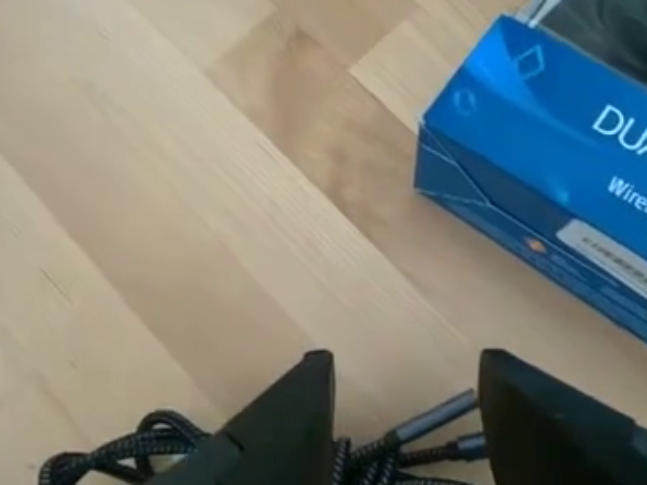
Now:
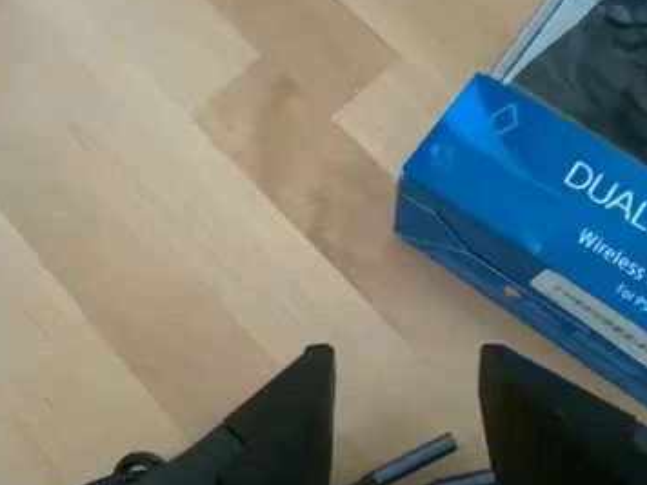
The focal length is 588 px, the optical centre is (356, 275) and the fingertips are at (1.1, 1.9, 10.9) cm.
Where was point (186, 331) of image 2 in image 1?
[205, 291]
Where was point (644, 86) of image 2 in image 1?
out of view
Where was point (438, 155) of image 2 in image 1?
[461, 102]
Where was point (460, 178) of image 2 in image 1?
[484, 126]
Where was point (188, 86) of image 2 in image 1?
[200, 41]
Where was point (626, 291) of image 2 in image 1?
out of view
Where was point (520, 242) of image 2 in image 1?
[546, 192]
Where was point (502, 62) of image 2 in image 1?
[529, 3]
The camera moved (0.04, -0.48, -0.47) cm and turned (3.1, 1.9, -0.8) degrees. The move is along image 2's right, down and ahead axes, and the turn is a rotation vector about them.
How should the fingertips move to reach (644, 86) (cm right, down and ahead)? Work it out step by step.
In image 1: out of view, so can't triangulate
Depth: about 22.2 cm
Right of the camera = (x - centre x) * depth / focal length = (644 - 356) * 22.2 / 588 = 10.9 cm
Down from the camera = (y - centre y) * depth / focal length = (86 - 275) * 22.2 / 588 = -7.1 cm
Offset = (right, down, depth) - fingertips = (10.9, -7.1, 22.2) - (1.1, 1.9, 10.9) = (9.8, -9.0, 11.3) cm
Between the fingers? no
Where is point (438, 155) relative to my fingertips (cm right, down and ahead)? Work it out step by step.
In image 1: (461, 102)
Lens distortion: small
Without the rotation = (461, 102) rotated by (-3.1, -1.9, 0.8) degrees = (442, 138)
Disparity in y = 138 - 155 = -17 px
Pixels from centre = 138 - 275 = -137 px
Depth = (focal length * move down - pixels from centre * move ahead) / disparity = (588 * (-0.48) - (-137) * (-0.47)) / (-17) = (-282.24 - 64.39) / (-17) = -346.63 / (-17) = 20.4 cm
Right of the camera = (x - centre x) * depth / focal length = (438 - 356) * 20.4 / 588 = 2.8 cm
Down from the camera = (y - centre y) * depth / focal length = (155 - 275) * 20.4 / 588 = -4.2 cm
Offset = (right, down, depth) - fingertips = (2.8, -4.2, 20.4) - (1.1, 1.9, 10.9) = (1.7, -6.1, 9.5) cm
Between the fingers? no
